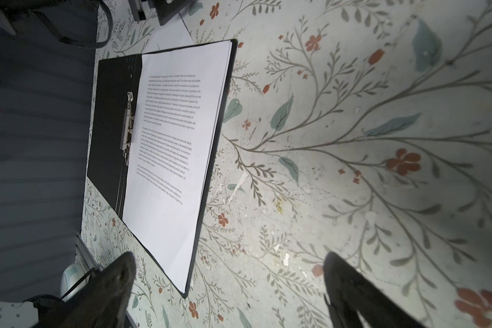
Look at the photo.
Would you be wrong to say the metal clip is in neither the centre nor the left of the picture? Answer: yes
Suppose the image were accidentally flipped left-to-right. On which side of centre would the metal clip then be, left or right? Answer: right
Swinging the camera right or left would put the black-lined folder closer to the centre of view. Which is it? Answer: left
